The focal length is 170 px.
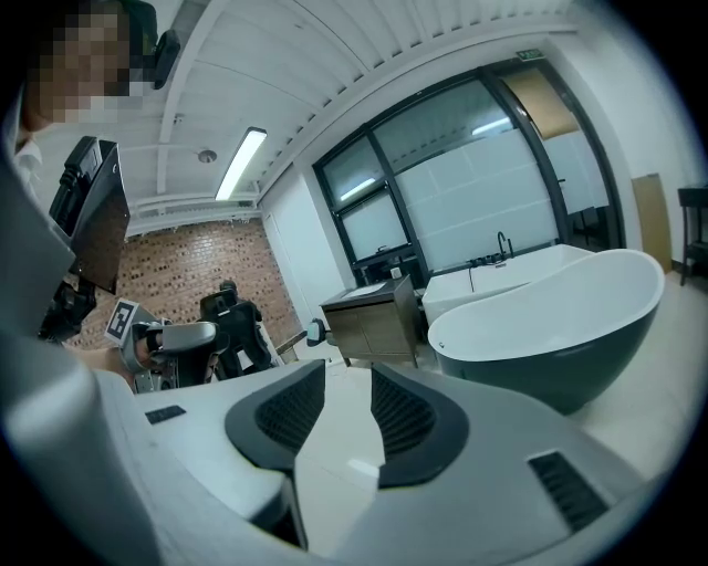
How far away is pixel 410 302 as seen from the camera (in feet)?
4.544

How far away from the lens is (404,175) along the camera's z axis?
166.8 cm

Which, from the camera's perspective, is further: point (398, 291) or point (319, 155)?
point (319, 155)

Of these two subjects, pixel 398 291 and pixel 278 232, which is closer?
pixel 398 291

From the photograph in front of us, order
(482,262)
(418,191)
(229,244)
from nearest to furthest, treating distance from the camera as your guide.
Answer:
(482,262)
(418,191)
(229,244)

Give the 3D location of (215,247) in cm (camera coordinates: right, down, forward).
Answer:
(-204.5, -53.3, 211.8)

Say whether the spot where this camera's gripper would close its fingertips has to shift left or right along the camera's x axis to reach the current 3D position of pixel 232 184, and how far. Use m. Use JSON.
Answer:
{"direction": "left", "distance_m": 1.382}

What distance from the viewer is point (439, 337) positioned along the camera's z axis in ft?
2.783

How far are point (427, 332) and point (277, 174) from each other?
292.2 centimetres

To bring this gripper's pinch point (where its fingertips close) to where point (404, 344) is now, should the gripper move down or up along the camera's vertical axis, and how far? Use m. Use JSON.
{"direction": "down", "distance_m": 0.425}

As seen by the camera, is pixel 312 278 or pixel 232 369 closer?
pixel 232 369

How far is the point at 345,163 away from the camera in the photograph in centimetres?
201.4

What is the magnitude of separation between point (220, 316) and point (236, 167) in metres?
1.523

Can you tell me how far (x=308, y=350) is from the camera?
7.882 feet

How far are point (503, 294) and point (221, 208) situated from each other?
3.598 meters

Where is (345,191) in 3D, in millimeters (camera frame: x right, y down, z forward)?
(-54, -1246, 2141)

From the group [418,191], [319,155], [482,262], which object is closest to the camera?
[482,262]

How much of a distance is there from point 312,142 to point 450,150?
63.91 inches

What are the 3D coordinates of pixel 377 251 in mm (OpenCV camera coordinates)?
(359, -390, 2094)

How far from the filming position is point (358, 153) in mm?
1864

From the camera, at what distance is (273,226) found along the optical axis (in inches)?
104.92

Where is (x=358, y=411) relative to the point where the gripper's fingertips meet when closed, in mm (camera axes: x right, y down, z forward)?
(76, 896, 934)

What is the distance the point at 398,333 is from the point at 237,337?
127.9 cm

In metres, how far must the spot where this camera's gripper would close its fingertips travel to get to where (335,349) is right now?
2.241

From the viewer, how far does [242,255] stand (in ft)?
8.028

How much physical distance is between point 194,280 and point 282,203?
1721 mm

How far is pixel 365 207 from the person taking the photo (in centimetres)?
202.0
